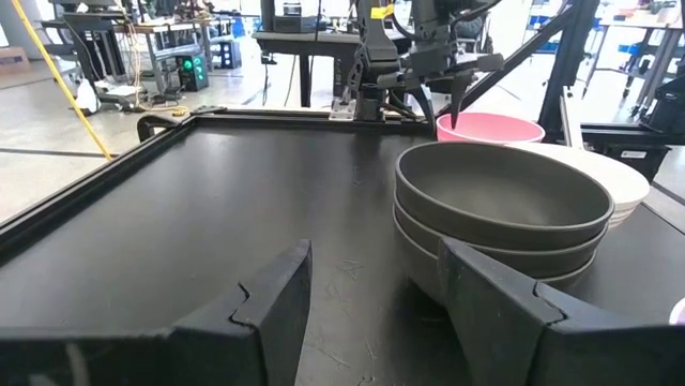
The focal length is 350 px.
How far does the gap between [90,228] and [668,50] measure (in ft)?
15.61

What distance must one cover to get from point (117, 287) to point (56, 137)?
3.94 m

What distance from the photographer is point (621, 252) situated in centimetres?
36.9

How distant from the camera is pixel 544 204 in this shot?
300 millimetres

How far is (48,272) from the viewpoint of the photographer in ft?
1.06

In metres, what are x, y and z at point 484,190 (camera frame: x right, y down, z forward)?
(0.135, -0.006, 0.335)

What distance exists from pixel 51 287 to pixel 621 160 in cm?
93.7

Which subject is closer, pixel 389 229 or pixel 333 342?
pixel 333 342

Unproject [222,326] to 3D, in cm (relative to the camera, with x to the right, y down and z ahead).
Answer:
(-2.1, 2.2, 5.9)

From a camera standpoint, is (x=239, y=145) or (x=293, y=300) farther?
(x=239, y=145)

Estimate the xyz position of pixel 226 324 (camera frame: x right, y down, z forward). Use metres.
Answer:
(-0.021, 0.022, 0.059)

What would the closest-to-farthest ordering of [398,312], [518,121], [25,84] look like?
[398,312] < [518,121] < [25,84]

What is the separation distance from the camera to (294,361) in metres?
0.09

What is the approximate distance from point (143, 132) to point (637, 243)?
0.80 metres

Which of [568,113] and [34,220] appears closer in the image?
[34,220]

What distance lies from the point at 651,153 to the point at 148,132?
3.299 ft

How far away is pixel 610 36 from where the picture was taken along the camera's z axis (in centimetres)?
419.7

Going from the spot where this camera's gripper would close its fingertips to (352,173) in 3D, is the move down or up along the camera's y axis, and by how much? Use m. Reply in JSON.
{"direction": "up", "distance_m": 0.055}

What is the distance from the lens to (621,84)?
4221 mm

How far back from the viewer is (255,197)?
461 millimetres

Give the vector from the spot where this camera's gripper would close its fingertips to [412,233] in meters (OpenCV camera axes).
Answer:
(0.037, 0.007, 0.131)

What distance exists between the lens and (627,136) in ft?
2.25

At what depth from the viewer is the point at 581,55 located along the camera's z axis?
62.8 centimetres

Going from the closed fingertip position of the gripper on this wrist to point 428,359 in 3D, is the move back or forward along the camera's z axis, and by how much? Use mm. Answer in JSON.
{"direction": "forward", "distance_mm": 142}

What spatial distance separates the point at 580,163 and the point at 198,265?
1.443ft

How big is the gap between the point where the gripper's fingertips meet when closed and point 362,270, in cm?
23.4

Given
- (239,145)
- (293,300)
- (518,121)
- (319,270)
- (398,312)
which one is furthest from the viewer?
(239,145)
